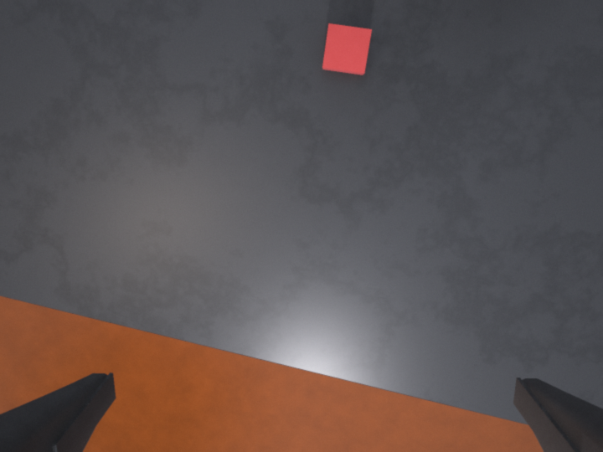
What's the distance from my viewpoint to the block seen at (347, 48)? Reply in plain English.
Around 13.7 inches.

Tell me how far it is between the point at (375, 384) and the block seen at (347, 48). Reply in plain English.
I get 12.4 inches.

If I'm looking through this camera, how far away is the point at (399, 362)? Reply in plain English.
Maybe 17.2 inches.

